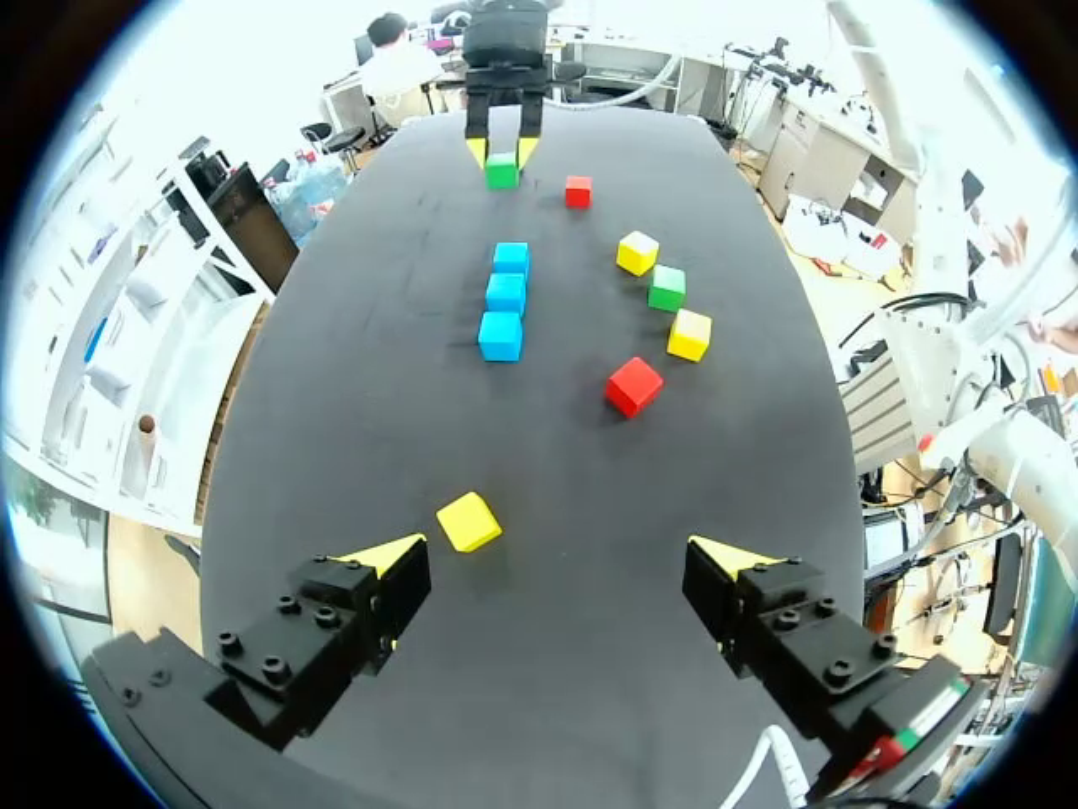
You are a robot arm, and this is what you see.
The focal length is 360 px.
Q1. If I drag the green cube at <667, 282> straight away from the blue cube at <499, 329>, which way does it move in the image, right or left?
A1. Right

Q2. Turning the picture a quarter turn clockwise, is the blue cube at <499, 329> then above or below the green cube at <667, 282>?
A2. Above

Q3. If a horizontal line swept up the image from its bottom edge, which would it touch first, the red cube at <634, 386> or the end yellow cube at <637, 251>?
A3. The red cube

